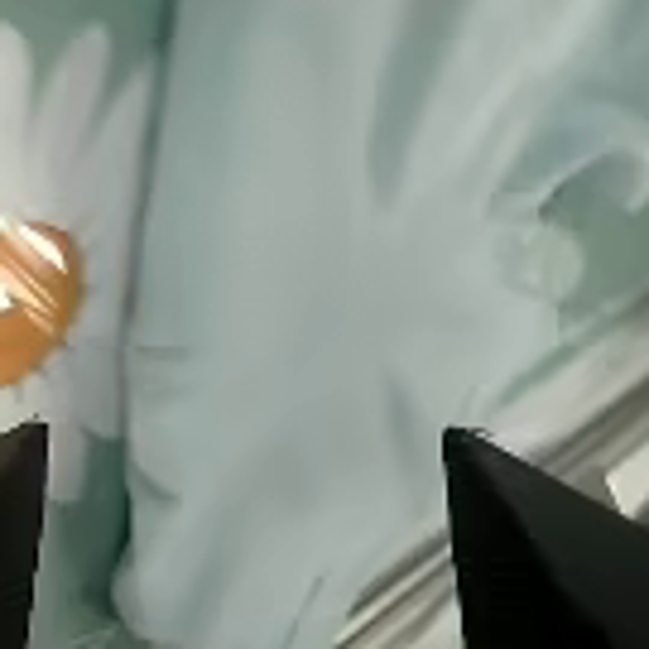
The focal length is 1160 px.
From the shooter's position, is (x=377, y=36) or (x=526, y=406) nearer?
(x=377, y=36)

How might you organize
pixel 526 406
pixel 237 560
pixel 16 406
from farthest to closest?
pixel 526 406 > pixel 237 560 > pixel 16 406

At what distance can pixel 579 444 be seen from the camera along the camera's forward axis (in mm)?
520

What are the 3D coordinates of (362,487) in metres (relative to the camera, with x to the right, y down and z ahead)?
(0.012, 0.052, 0.372)

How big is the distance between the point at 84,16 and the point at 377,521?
226mm

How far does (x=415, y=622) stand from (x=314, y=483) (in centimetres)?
14.0

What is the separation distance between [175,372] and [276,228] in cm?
4.3

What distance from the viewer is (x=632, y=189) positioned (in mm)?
433

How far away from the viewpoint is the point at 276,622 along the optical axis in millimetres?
371

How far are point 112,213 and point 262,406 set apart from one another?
8.9cm

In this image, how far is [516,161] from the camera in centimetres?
36.1

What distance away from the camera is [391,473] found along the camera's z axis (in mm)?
385

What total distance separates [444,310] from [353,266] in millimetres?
59

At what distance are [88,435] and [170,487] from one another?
34mm

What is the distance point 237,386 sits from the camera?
0.988ft

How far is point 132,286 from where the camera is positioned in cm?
25.7

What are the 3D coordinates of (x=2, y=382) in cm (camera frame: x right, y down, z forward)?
(-6.7, 1.2, 23.8)

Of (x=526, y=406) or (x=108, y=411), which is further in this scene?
(x=526, y=406)

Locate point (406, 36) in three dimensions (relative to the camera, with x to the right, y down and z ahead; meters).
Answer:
(0.021, -0.073, 0.292)

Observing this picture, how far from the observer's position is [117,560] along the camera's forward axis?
299 millimetres

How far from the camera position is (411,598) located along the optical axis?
1.476 ft

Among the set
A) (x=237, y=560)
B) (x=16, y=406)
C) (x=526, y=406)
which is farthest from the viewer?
(x=526, y=406)
